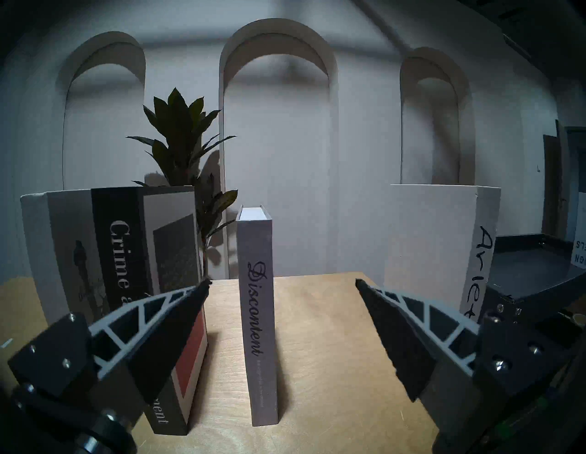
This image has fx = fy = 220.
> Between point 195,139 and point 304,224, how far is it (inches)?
38.2 in
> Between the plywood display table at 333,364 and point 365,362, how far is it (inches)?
2.0 in
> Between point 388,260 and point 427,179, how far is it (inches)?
73.7 in
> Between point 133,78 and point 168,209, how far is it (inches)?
73.5 in
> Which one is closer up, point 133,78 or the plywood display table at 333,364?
the plywood display table at 333,364
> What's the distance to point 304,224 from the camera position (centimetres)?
174.6 cm
